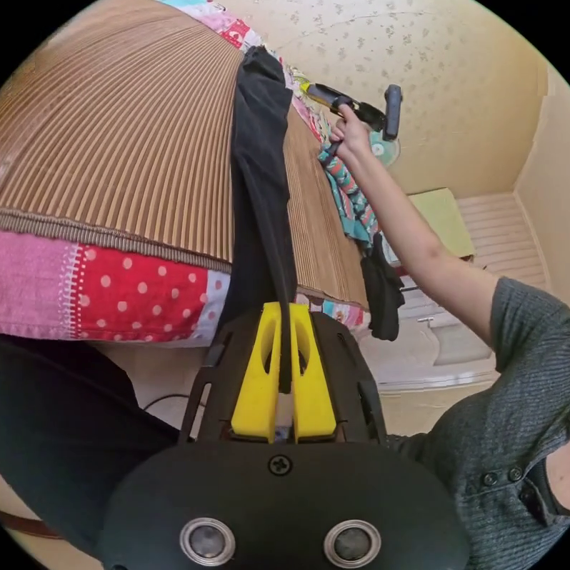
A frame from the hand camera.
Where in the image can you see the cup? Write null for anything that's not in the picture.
null
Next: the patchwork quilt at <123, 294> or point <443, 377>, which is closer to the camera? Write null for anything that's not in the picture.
patchwork quilt at <123, 294>
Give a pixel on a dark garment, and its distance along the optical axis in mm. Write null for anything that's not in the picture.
<382, 294>, 870 mm
